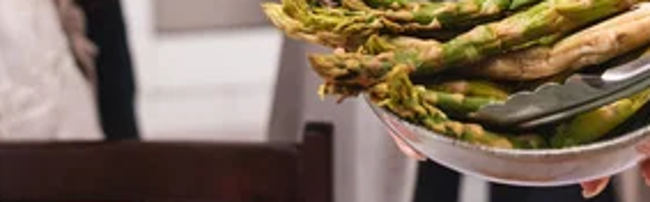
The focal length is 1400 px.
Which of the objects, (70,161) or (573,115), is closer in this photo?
(573,115)

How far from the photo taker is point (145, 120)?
197cm

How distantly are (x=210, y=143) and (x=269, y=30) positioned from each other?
0.52m

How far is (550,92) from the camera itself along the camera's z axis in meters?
0.84

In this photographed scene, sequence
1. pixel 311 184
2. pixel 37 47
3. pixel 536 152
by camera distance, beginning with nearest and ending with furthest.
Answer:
pixel 536 152 → pixel 311 184 → pixel 37 47

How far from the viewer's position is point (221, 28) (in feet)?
6.23

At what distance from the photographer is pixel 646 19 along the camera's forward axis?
0.86 m

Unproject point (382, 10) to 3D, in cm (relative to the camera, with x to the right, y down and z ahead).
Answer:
(4, -6, 89)

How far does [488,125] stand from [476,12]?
0.09 meters

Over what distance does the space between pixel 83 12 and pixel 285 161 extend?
617 mm

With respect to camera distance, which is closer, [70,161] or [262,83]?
[70,161]

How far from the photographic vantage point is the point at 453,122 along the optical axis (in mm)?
820

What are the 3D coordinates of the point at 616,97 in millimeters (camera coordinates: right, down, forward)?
(178, -2, 846)

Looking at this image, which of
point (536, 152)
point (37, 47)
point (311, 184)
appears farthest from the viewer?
point (37, 47)

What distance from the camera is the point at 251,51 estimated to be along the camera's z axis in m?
1.90

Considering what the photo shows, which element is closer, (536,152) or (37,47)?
(536,152)

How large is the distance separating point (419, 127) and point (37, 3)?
1139mm

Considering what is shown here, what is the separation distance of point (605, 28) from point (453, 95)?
11cm

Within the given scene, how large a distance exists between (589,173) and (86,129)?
1.22 meters

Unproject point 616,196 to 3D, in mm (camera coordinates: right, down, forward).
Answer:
(402, 132, 1918)

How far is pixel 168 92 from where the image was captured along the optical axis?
1.95 metres

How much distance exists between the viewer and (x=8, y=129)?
6.16 feet

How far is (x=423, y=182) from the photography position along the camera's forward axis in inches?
77.1
